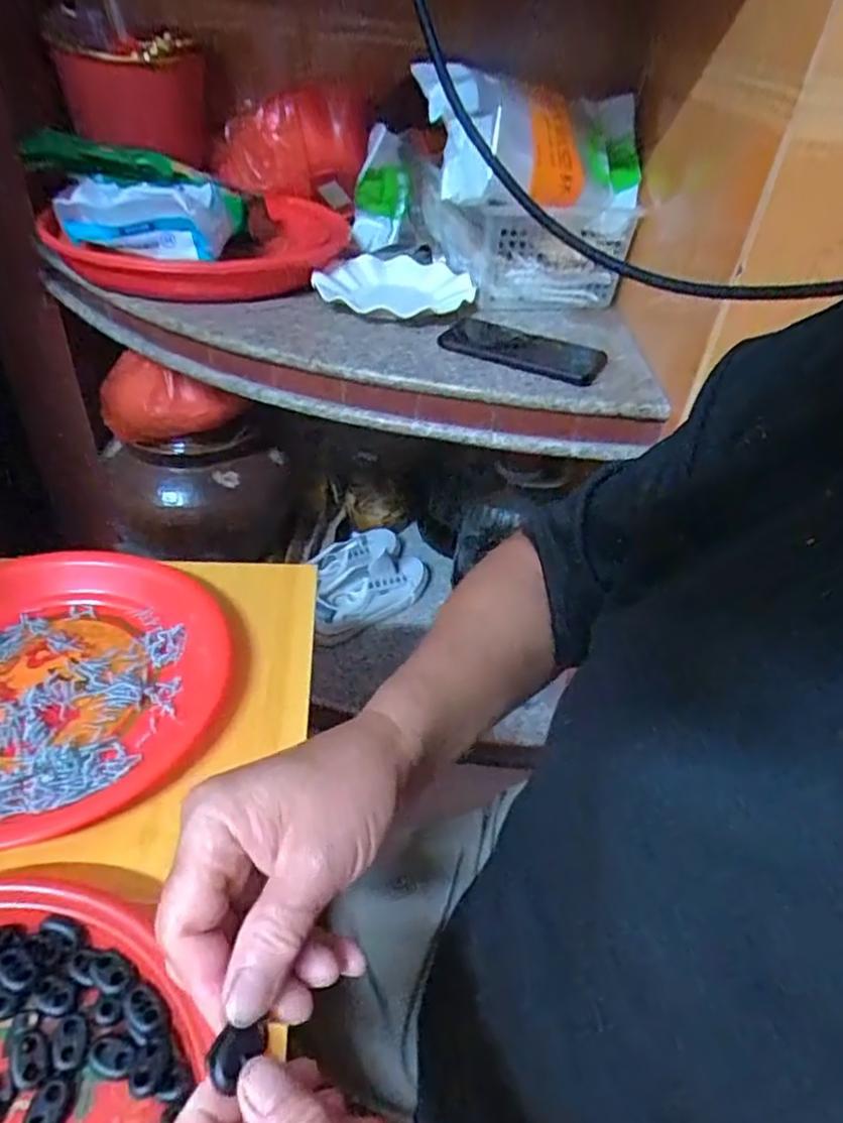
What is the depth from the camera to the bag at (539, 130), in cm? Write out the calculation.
Opposite edges: (429, 120), (635, 140)
Physical span across the line of sight ≈ 22.8 cm
Span in the image = √((635 − 429)² + (140 − 120)²) = 207 px
Focal length ≈ 670 px
Depth = focal length × physical span / span in the image = 670 × 22.8 / 207 = 73.8 cm
